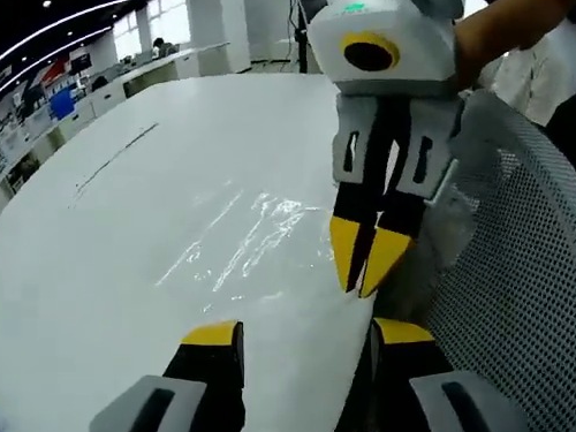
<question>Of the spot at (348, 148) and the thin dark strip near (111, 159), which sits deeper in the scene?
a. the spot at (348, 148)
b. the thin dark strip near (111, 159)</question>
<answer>b. the thin dark strip near (111, 159)</answer>
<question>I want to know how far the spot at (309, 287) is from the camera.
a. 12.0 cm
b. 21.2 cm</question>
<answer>b. 21.2 cm</answer>
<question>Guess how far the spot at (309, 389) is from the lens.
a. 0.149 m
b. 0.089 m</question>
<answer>a. 0.149 m</answer>
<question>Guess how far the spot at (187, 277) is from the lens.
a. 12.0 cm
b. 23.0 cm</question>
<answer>b. 23.0 cm</answer>
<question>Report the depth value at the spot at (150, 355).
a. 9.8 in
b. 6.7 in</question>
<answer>b. 6.7 in</answer>
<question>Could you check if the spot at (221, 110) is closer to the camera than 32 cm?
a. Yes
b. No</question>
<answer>b. No</answer>
